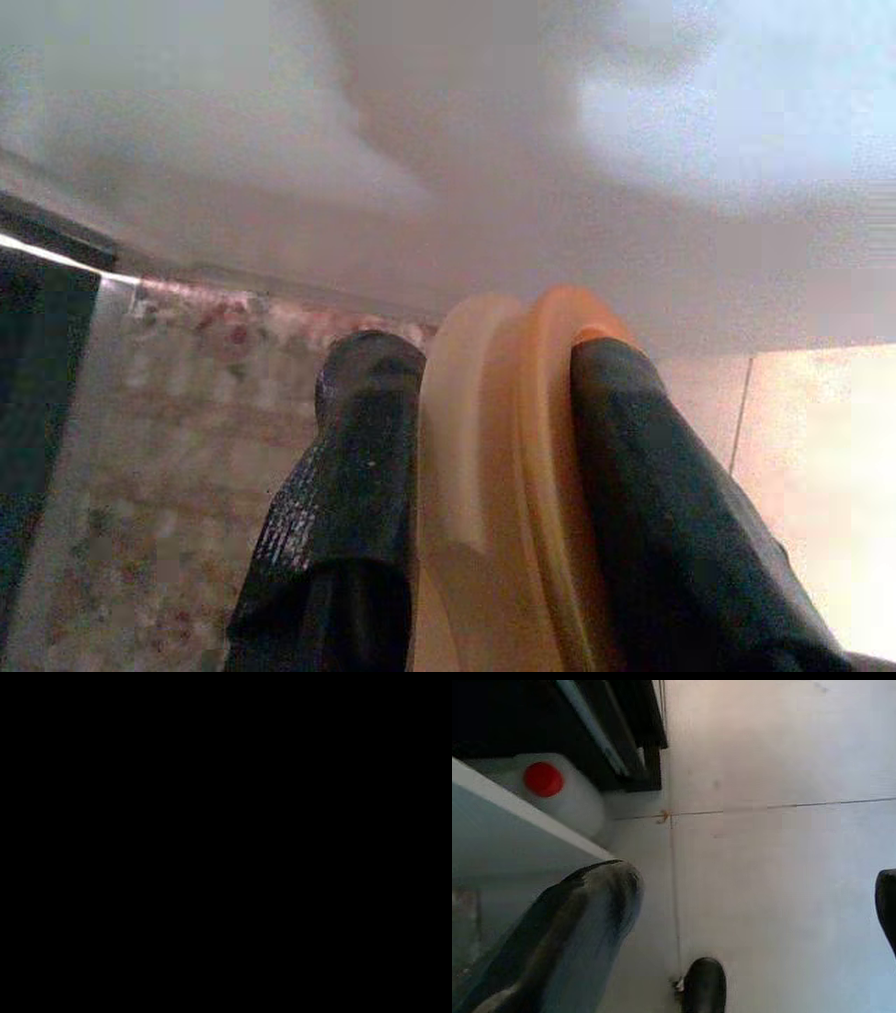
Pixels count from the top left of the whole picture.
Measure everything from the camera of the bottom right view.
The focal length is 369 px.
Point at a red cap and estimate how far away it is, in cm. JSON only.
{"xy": [553, 788], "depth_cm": 45.7}
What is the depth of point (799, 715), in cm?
72.3
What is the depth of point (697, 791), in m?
0.690
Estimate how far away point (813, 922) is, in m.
0.647
